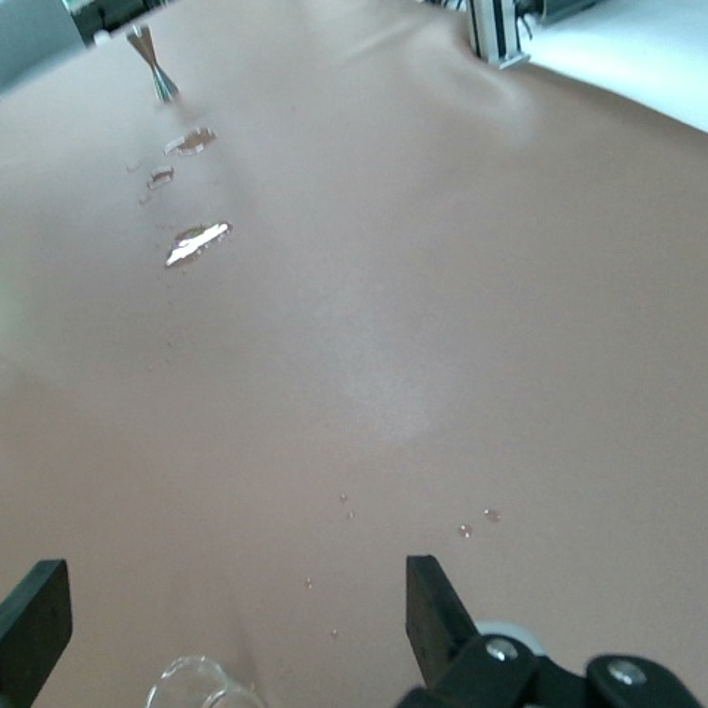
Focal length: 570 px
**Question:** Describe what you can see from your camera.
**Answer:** A smooth, pinkish-beige surface fills most of the view, with a few small puddles at the upper left and scattered droplets nearer to you. A shiny metal object with a narrow waist stands near the puddles, and part of a clear, rounded object shows at the bottom edge. Black gripper fingers reach in from the lower corners, and some metal framing is visible at the top.

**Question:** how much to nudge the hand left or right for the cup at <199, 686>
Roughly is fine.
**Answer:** Just about 3cm left.

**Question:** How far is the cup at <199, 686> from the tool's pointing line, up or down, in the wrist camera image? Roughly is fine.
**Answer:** Move 16cm down.

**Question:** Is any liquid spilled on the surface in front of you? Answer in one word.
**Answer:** Yes

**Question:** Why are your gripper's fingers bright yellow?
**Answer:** They aren't yellow; they're black.

